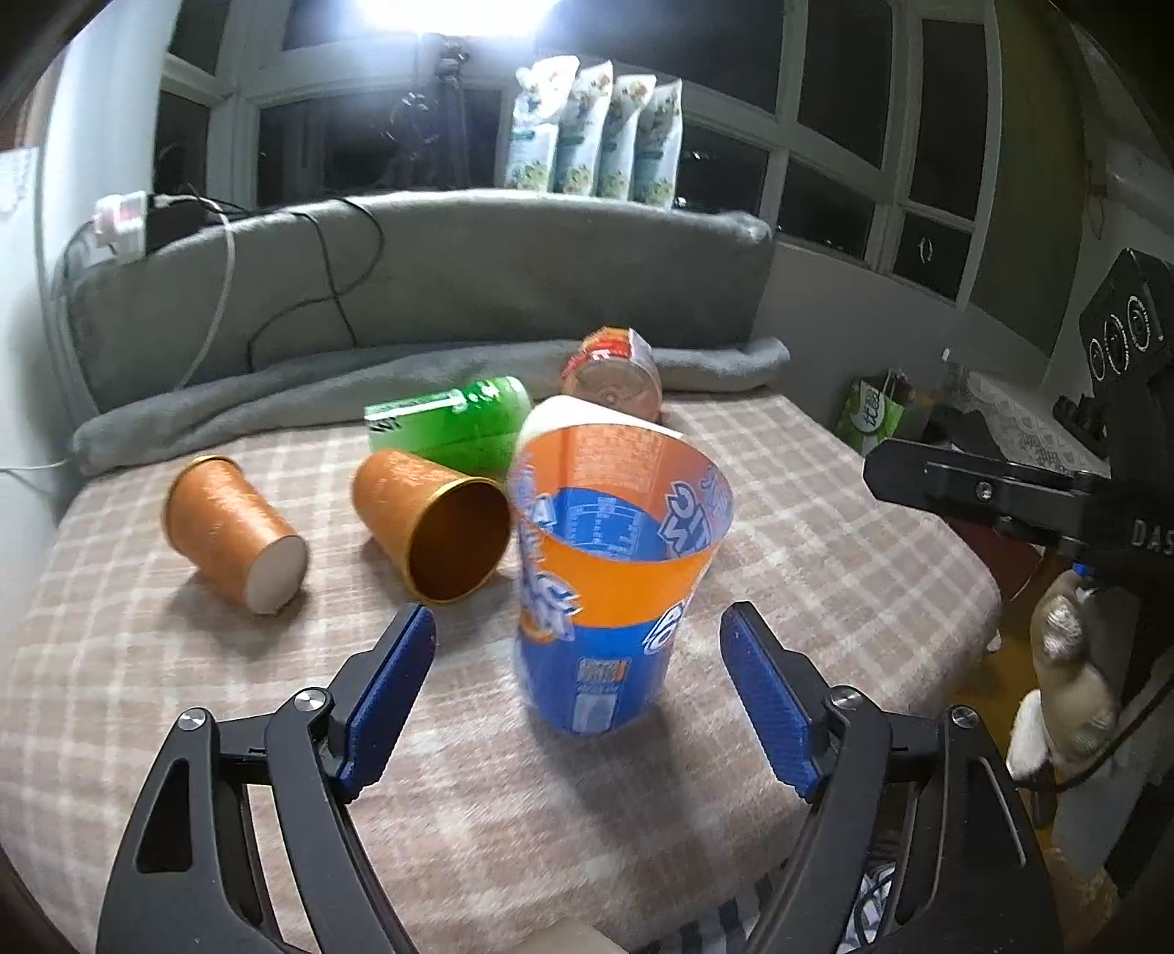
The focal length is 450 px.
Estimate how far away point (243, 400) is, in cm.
32.8
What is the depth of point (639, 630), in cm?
13.2
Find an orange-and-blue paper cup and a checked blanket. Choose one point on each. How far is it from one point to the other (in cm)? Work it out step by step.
Orange-and-blue paper cup: at (608, 579), depth ~ 12.0 cm
Checked blanket: at (843, 529), depth ~ 31.7 cm
Difference across the image ~ 20.4 cm
Depth difference = 31.7 - 12.0 = 19.7 cm
Straight-line distance = sqrt(difference across the image**2 + depth difference**2) = sqrt(20.4**2 + 19.7**2) = 28.4 cm
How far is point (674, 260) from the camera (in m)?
0.451
